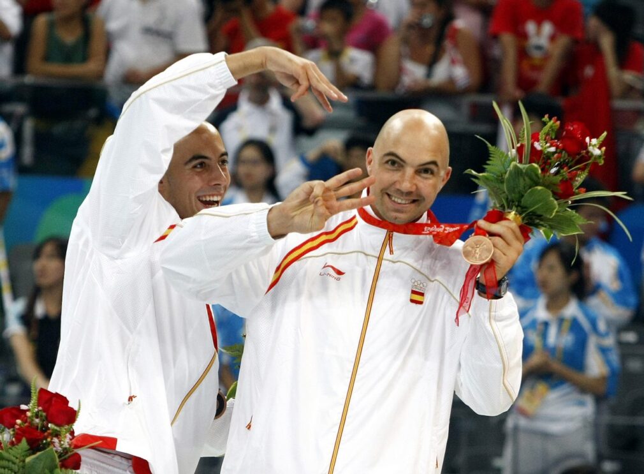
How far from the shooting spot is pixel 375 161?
344 inches

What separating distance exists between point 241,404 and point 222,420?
3.85ft

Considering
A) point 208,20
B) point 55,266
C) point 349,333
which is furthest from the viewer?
point 208,20

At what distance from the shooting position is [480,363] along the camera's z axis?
8219mm

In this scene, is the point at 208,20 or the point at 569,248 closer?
the point at 569,248

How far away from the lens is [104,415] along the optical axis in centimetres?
855

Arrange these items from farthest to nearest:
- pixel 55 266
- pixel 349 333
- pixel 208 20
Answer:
pixel 208 20 > pixel 55 266 > pixel 349 333

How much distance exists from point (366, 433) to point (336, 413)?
156 mm

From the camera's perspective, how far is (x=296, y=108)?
18.5 metres

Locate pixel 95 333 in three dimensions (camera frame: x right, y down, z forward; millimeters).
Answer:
(-925, 395, 8727)

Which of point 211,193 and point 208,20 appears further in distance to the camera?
point 208,20

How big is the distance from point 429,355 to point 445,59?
10.9m

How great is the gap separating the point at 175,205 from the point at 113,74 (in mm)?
9598

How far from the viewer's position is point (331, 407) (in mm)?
8391

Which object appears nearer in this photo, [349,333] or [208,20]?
[349,333]

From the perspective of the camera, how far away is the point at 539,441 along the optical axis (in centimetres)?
1485

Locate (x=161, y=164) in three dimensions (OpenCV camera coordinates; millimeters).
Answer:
(-638, -288, 8477)

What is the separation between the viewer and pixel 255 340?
877cm

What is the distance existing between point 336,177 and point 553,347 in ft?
27.5

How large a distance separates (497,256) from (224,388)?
7.81 meters

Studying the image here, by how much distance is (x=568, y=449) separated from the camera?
14.9 m

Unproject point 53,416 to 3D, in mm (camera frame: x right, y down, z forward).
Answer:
(-992, 661, 7895)

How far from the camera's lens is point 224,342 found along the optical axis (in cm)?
1546
